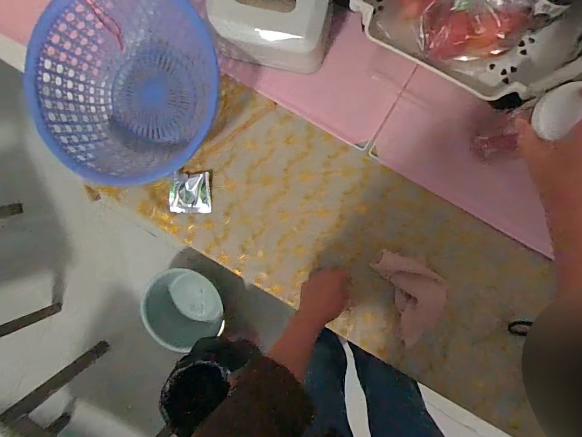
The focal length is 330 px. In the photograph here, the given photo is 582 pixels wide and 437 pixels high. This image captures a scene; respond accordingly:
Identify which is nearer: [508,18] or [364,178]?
[508,18]

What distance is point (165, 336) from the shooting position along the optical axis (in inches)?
42.27

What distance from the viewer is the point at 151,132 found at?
604 mm

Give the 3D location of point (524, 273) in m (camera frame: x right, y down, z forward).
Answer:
(0.377, 0.088, 0.538)

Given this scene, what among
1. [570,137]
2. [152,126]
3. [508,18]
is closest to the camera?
[570,137]

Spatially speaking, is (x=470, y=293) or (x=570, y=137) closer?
(x=570, y=137)

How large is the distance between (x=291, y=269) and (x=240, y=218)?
132 mm

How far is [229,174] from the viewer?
60.4cm

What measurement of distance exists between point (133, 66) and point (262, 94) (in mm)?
248

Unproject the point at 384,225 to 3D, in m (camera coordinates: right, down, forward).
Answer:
(0.166, 0.012, 0.592)

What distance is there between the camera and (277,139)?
590 millimetres

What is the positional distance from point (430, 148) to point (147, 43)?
52.7 cm

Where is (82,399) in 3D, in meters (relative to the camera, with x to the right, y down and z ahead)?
(-0.735, 0.638, 1.173)

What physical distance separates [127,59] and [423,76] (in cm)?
51.7

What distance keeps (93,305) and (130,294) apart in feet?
0.494

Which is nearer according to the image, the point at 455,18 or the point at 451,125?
the point at 455,18

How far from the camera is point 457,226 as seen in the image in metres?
0.562

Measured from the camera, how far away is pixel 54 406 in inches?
40.33

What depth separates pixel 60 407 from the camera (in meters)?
1.058

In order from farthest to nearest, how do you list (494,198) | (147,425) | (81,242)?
(147,425)
(81,242)
(494,198)

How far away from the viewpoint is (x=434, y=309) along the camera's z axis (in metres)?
0.589

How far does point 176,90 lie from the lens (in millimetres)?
595

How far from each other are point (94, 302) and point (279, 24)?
42.46 inches
